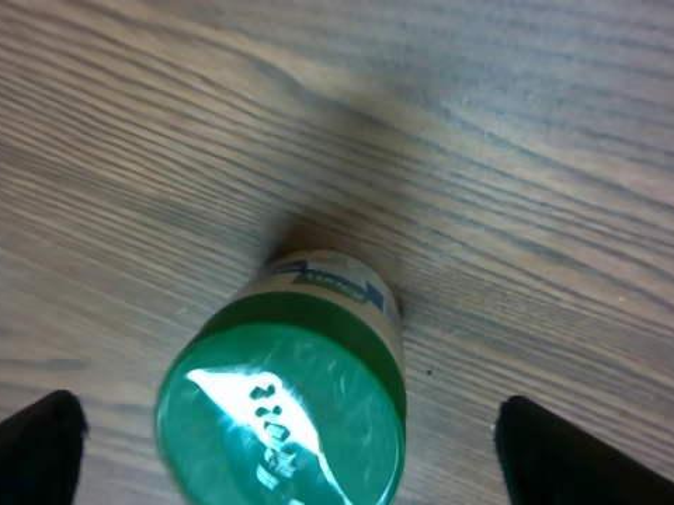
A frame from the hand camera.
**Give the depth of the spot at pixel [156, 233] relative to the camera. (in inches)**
Around 7.7 inches

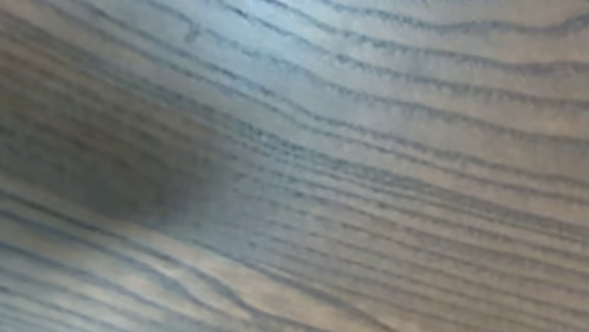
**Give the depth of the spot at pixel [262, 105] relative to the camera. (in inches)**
Around 7.7 inches

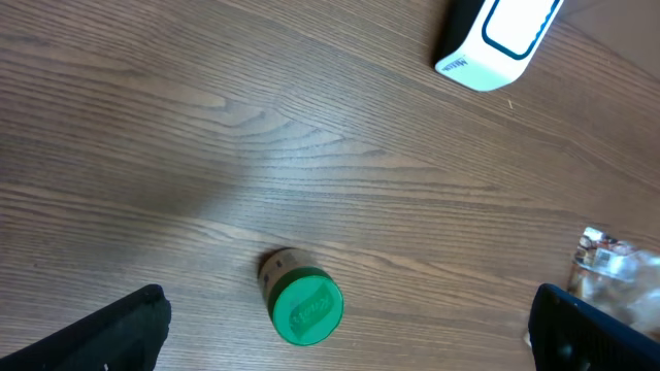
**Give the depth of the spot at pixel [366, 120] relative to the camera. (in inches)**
Around 15.1 inches

